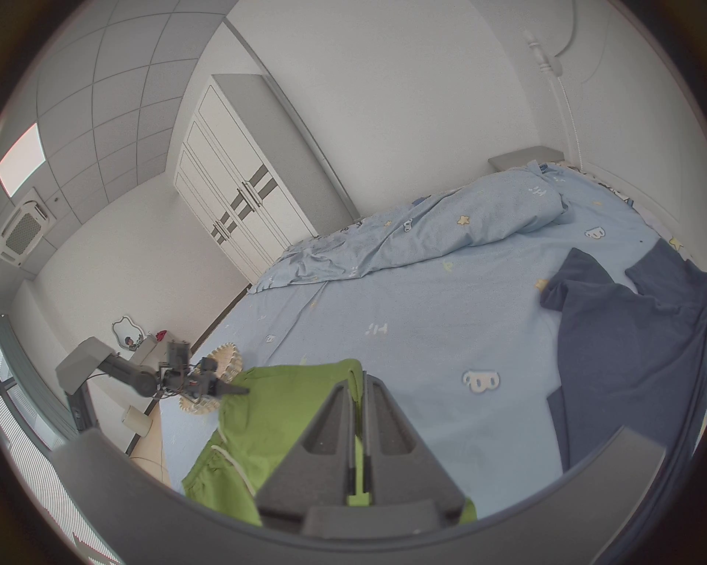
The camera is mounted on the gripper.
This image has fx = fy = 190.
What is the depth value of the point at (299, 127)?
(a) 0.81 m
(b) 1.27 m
b
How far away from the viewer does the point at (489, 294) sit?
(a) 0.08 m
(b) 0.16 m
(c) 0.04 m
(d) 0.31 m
d
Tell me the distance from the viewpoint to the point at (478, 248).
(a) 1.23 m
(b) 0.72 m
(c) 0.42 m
c
